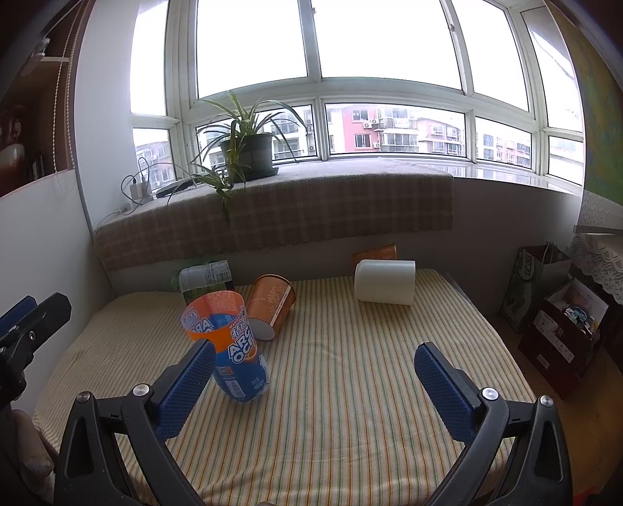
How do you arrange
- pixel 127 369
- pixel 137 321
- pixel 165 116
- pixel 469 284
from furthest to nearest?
pixel 165 116, pixel 469 284, pixel 137 321, pixel 127 369

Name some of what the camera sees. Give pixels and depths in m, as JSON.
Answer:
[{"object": "white cup", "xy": [386, 281], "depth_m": 0.362}, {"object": "orange cup", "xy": [271, 308], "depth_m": 0.337}]

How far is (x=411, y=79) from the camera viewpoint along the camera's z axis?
92.7cm

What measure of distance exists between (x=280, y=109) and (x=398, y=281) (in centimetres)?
108.5

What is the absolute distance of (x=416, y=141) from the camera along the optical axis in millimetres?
1101

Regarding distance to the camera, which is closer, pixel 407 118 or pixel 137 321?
pixel 137 321

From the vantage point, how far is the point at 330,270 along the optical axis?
1.756ft

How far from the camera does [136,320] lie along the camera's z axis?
15.79 inches

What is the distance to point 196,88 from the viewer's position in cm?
86.7

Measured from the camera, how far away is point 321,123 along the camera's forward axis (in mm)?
1032

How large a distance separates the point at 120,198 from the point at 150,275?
330mm

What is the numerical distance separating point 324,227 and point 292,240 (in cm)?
7.4

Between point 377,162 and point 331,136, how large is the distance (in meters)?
0.584

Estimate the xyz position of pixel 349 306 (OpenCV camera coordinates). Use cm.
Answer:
(6.2, 6.1, 40.1)

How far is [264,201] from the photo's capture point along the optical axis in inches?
18.08

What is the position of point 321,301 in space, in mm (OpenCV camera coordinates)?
(14, 54, 421)

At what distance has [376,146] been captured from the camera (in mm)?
1125

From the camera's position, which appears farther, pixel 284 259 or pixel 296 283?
pixel 284 259
